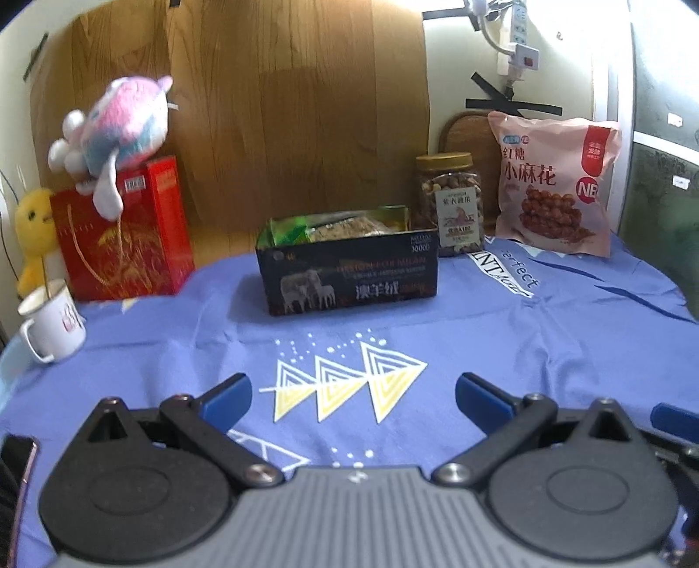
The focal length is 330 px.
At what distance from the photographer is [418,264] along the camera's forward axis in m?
0.364

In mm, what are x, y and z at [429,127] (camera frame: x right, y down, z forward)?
(120, -287, 480)

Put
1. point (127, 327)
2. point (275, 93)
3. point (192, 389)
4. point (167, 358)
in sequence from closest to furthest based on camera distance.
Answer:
point (192, 389) → point (167, 358) → point (127, 327) → point (275, 93)

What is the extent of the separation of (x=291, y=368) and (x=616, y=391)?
1.021ft

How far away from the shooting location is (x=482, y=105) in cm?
46.8

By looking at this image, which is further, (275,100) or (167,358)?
(275,100)

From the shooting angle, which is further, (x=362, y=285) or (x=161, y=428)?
(x=362, y=285)

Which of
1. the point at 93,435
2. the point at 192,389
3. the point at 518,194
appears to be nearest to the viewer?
the point at 93,435

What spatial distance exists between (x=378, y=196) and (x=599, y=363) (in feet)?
1.381

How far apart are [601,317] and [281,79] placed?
1.802ft

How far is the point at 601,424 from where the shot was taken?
0.253 feet

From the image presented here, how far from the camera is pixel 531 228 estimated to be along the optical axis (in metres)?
0.483

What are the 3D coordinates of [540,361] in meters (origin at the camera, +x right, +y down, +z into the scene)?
(0.168, 0.057, 0.263)

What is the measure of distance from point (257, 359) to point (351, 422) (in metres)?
0.117

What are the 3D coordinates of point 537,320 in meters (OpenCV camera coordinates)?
(0.196, 0.022, 0.315)

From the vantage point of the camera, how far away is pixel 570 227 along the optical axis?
0.433 metres

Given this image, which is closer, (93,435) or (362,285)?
(93,435)

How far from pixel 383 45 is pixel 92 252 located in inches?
21.42

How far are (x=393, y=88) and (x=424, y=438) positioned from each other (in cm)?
48.0

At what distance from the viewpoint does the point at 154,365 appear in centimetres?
28.7

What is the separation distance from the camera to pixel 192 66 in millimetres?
361

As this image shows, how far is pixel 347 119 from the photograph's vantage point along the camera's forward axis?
1.478ft

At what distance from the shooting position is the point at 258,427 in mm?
234
